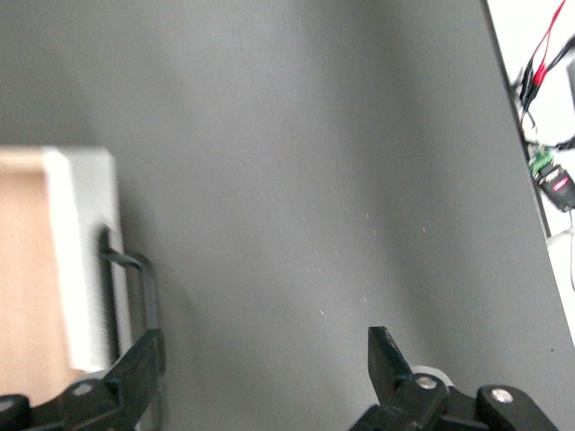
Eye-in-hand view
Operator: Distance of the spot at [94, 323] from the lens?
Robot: 24.4 cm
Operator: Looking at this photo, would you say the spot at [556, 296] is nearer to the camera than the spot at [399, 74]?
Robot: no
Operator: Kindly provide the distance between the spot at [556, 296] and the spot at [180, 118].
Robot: 55.3 cm
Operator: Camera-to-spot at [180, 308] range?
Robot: 42.0 cm
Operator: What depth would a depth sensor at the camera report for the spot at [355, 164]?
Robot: 41.2 cm
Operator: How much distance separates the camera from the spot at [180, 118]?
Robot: 37.8 cm
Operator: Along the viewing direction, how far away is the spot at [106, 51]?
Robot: 35.6 cm
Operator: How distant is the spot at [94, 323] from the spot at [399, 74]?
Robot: 38.9 cm
